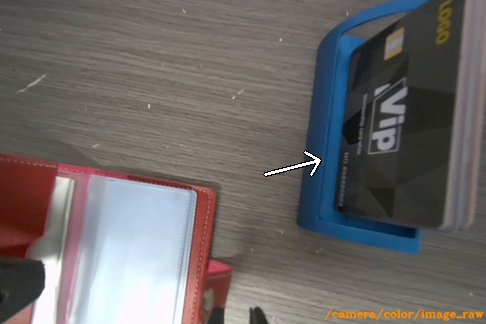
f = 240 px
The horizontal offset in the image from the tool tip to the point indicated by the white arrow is 4.5 centimeters to the right.
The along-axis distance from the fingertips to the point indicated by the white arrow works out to 6.0 centimeters.
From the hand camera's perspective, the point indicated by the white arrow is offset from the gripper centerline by 3.9 centimeters up.
